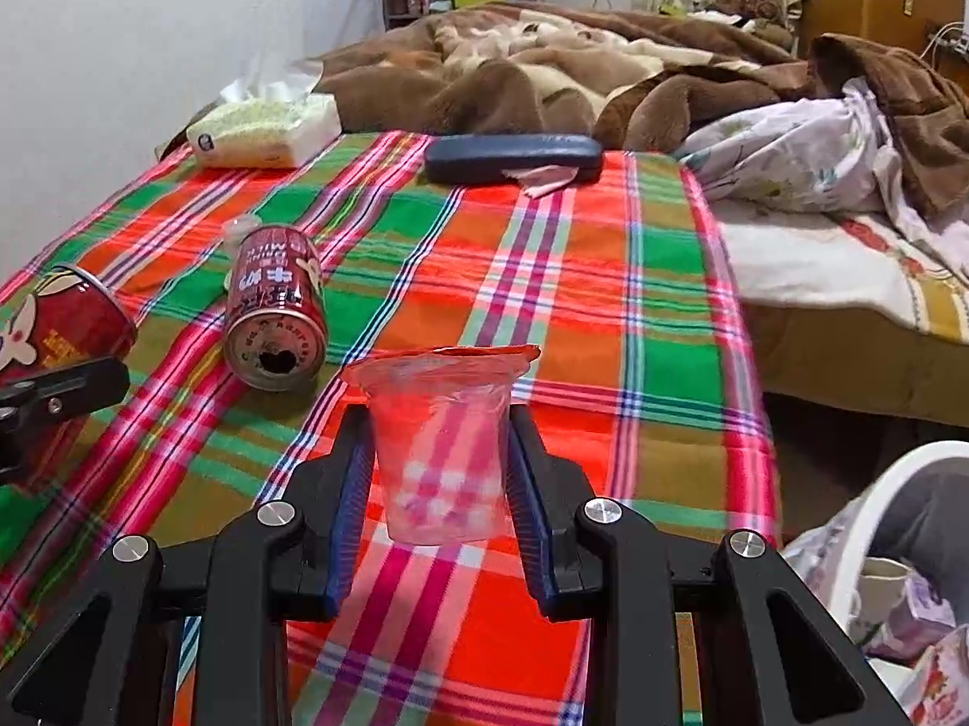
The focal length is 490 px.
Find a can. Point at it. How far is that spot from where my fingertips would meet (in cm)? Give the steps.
Where the fingertips would meet: pixel (433, 434), depth ≈ 12.9 cm
Can: pixel (276, 326), depth ≈ 20.8 cm
Forward = object depth − fingertip depth = 20.8 − 12.9 = 7.9 cm
Right of the fingertips ≈ -6.8 cm
Down from the fingertips ≈ -2.4 cm
Straight-line distance = √(forward² + right² + down²) = √(7.9² + (-6.8)² + (-2.4)²) = 10.7 cm
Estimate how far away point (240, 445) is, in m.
0.205
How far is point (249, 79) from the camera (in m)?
0.457
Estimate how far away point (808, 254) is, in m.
0.461
